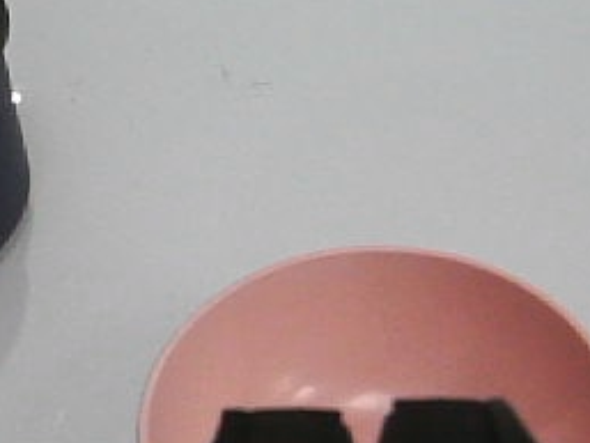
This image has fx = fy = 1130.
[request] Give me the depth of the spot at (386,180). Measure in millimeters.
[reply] 493 mm
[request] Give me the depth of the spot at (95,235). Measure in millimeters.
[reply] 469 mm
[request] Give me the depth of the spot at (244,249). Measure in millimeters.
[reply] 460 mm
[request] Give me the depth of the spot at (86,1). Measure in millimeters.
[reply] 637 mm
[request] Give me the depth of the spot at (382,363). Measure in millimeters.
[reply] 376 mm
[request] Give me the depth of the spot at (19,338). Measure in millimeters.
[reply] 425 mm
